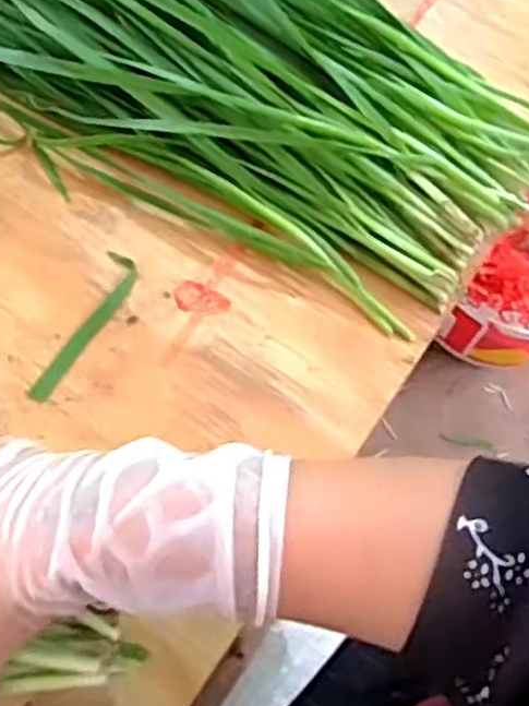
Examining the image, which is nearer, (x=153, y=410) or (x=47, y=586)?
(x=47, y=586)

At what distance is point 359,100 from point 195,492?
0.276m

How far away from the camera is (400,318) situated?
0.455m

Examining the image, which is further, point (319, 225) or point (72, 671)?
point (319, 225)

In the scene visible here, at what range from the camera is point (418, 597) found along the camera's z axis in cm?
25.6

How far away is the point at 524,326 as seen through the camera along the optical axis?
1.009 m

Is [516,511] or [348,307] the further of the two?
[348,307]

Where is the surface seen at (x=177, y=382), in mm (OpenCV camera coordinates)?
(-48, 15, 435)

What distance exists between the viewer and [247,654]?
41.4cm

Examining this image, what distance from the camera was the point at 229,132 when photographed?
460mm

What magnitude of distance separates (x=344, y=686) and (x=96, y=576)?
222 mm

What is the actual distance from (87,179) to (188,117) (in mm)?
74

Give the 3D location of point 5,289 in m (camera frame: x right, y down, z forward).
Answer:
(-0.149, -0.037, 0.451)

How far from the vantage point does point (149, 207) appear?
471mm

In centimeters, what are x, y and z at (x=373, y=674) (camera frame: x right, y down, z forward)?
(5.7, 16.5, 43.2)

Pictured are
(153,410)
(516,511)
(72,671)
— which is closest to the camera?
(516,511)

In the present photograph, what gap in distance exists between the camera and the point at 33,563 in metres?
0.259

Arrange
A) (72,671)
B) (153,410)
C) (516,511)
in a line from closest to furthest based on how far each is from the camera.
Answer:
(516,511) → (72,671) → (153,410)

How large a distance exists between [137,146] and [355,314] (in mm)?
169

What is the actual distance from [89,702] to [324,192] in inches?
11.25

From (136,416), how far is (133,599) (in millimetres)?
176

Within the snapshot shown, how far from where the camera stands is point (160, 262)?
0.461m

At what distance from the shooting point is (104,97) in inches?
18.96
